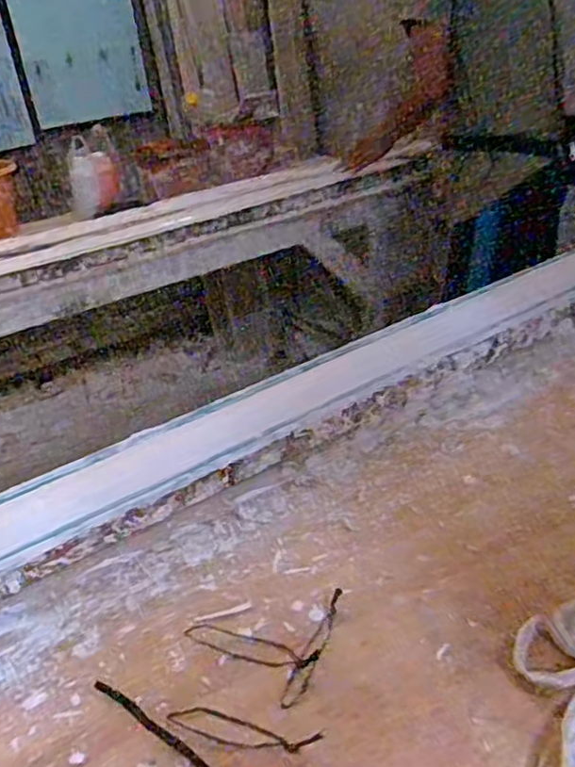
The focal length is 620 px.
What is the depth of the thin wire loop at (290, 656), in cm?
53.4
